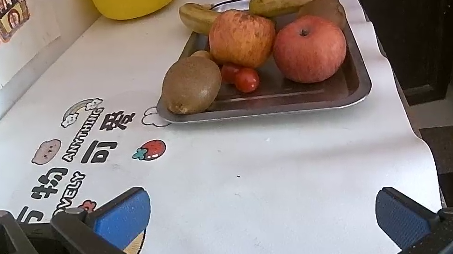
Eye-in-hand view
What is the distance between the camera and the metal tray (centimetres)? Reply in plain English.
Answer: I'd estimate 34.1 cm.
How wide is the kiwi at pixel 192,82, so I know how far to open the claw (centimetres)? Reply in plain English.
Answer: I'd put it at 5.5 cm.
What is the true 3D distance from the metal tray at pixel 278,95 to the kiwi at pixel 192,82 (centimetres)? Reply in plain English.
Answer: I'd say 8.4 cm.
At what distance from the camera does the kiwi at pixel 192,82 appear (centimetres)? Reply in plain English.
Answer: Around 31.5 cm.
